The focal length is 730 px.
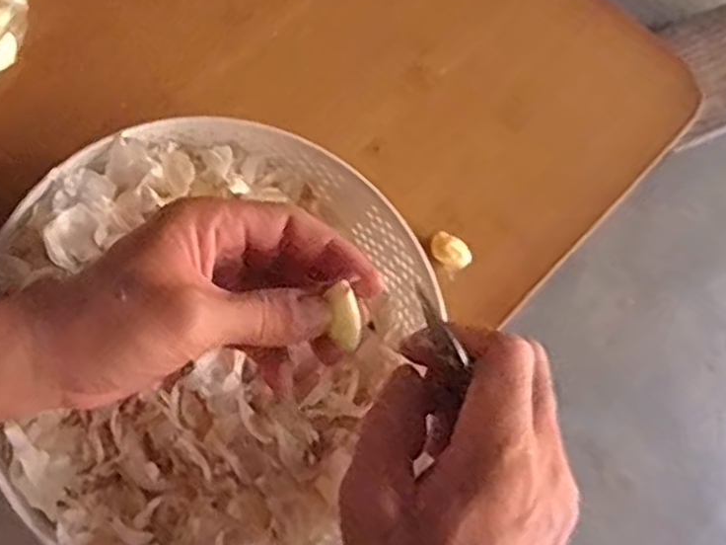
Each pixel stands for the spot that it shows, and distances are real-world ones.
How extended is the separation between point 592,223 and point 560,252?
1.18 inches

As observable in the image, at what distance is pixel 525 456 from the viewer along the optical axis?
10.94 inches

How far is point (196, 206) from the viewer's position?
11.75 inches

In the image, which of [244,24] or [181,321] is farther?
[244,24]

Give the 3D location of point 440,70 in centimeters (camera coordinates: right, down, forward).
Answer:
(4.8, -13.7, 51.0)

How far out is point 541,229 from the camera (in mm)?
491

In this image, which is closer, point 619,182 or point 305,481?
point 305,481

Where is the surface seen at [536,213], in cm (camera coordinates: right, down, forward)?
(10.0, -3.9, 49.4)

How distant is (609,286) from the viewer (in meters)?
1.09

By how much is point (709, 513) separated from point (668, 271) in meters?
0.30

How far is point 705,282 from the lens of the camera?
1.09m

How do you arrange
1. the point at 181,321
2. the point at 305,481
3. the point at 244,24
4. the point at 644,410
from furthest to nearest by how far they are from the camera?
1. the point at 644,410
2. the point at 244,24
3. the point at 305,481
4. the point at 181,321

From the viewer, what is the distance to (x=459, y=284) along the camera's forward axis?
0.46 m

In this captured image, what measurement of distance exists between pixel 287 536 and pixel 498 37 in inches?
13.90

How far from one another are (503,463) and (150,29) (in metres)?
0.35

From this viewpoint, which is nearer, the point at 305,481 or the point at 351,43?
the point at 305,481

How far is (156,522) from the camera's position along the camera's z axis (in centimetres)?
36.5

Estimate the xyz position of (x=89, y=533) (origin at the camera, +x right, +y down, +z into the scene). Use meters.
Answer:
(-0.127, 0.121, 0.330)

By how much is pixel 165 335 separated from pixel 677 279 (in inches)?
37.25

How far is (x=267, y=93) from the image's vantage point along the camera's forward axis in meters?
0.48

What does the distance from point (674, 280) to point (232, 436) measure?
2.790ft

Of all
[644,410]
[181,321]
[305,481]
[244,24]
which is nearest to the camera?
[181,321]

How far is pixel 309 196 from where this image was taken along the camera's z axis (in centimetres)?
42.3
